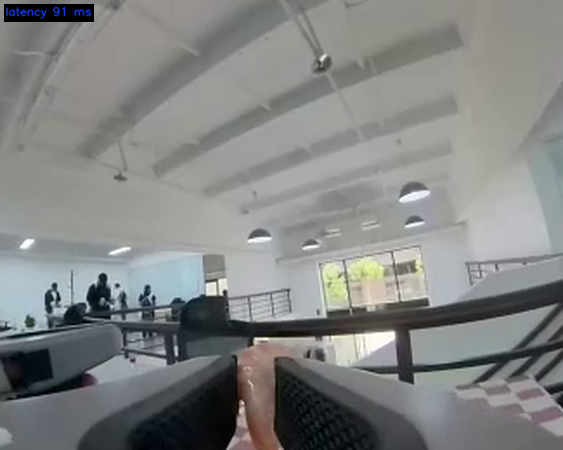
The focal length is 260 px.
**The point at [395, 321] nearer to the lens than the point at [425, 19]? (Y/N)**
Y.

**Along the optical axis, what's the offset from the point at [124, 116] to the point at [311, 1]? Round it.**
-1.2 metres.

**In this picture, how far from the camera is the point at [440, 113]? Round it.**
4.0 metres.

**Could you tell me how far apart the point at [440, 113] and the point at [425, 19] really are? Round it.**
2.0 metres.

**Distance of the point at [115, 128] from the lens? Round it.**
3.2 metres.

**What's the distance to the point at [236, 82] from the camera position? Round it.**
3.1 metres.

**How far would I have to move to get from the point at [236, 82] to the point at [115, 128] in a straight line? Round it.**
1.9 metres.

